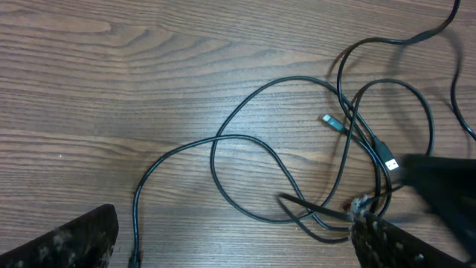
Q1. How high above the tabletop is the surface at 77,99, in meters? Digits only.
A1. 0.000

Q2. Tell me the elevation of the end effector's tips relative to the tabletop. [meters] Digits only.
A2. 0.180

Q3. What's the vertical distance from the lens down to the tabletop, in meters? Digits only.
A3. 0.275

